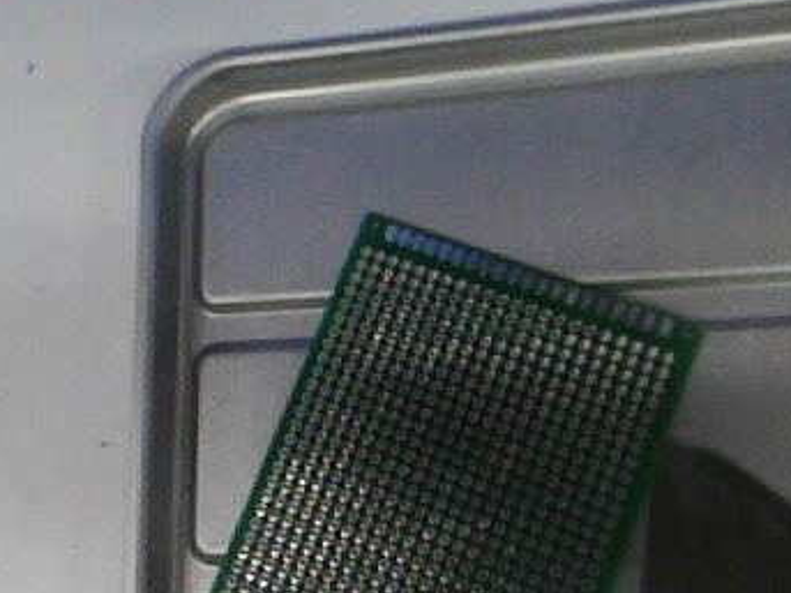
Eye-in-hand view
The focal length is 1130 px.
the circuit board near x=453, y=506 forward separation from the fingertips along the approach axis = 6.4 centimeters
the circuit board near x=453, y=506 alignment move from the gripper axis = right 2.6 centimeters, down 3.8 centimeters
